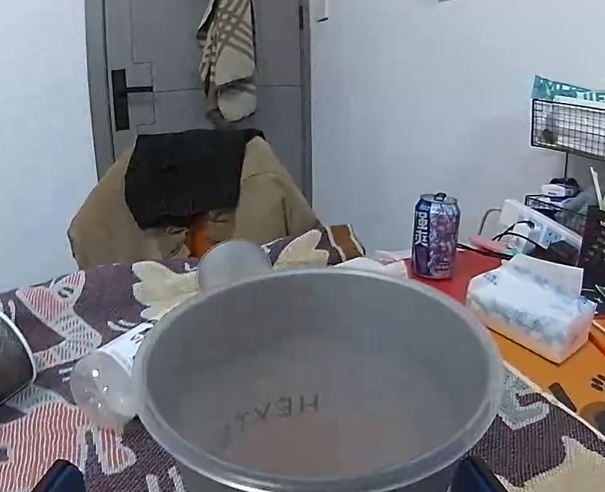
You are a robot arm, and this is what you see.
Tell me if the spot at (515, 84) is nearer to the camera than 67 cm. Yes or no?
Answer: no
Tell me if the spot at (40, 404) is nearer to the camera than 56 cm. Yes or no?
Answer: yes
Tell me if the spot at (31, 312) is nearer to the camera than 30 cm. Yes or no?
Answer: no
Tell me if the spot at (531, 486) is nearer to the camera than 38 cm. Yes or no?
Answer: yes
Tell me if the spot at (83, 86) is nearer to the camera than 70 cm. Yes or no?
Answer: no
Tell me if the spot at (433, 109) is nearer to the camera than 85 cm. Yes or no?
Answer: no
